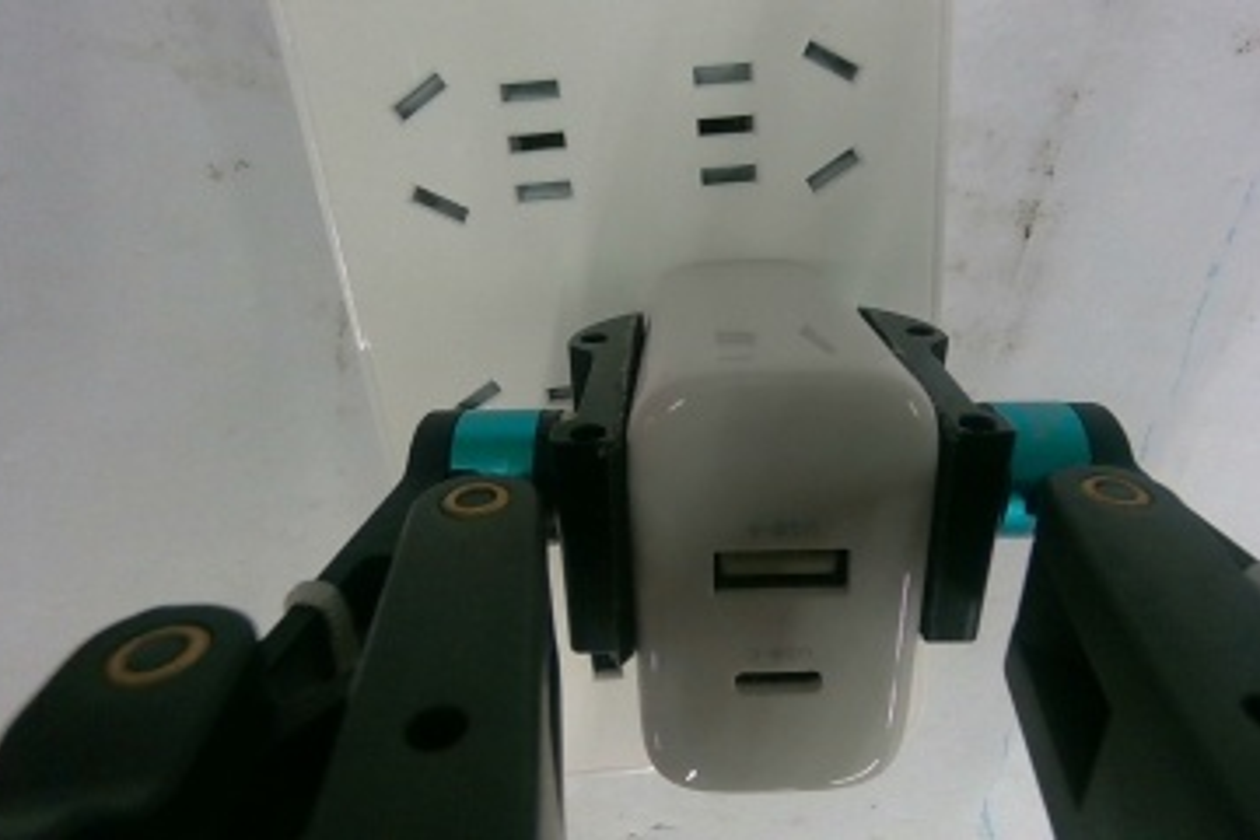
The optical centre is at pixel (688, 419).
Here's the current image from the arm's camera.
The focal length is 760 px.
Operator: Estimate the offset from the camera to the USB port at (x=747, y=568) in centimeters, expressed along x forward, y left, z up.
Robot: (8.5, -0.7, -1.7)
